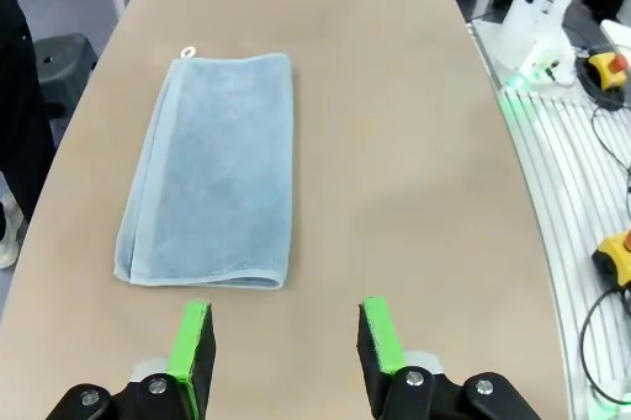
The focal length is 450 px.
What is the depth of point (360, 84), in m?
0.60
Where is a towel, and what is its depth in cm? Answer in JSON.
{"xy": [208, 208], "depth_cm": 47.8}
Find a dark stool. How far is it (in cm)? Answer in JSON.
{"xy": [67, 57], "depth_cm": 134.5}
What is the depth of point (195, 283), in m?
0.43
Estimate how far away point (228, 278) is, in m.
0.43
